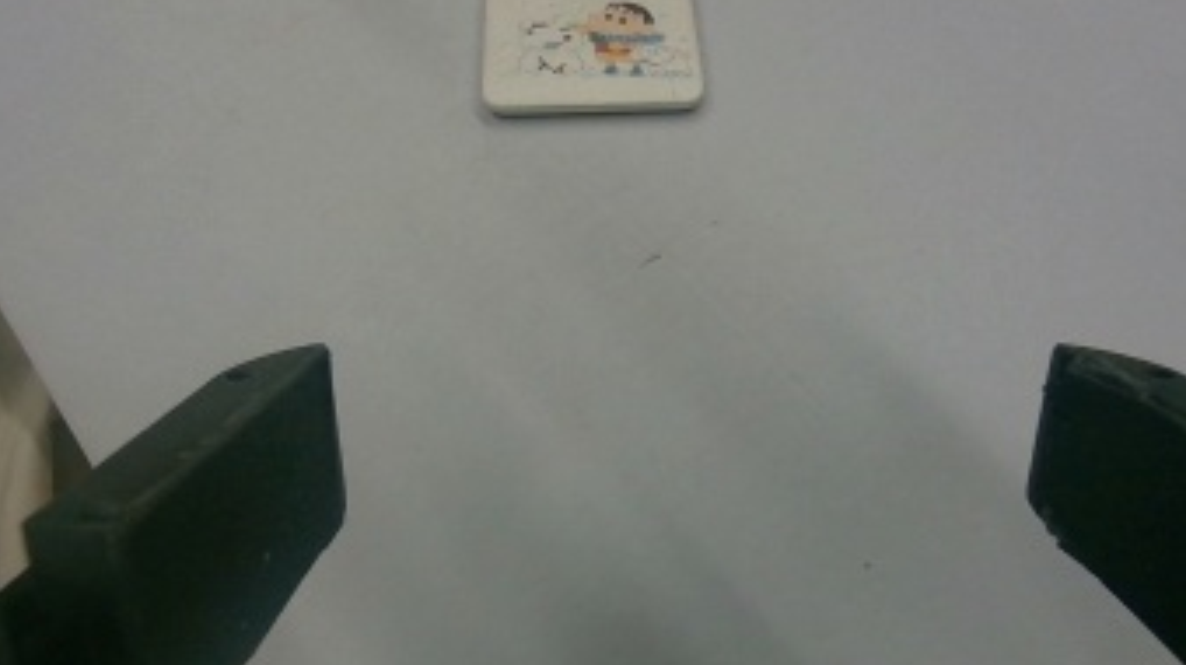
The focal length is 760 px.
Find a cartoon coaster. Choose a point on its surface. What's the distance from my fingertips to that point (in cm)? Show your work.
Where the fingertips would meet: at (678, 372), depth: about 11.2 cm
Cartoon coaster: at (589, 22), depth: about 20.8 cm
Forward = object depth - fingertip depth = 20.8 - 11.2 = 9.6 cm
Right of the fingertips: about -1.7 cm
Down from the fingertips: about -9.0 cm
Total distance = sqrt(forward^2 + right^2 + down^2) = sqrt(9.6^2 + (-1.7)^2 + (-9.0)^2) = 13.3 cm
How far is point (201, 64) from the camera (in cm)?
20.5
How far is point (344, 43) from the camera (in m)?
0.210
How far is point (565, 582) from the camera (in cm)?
14.7
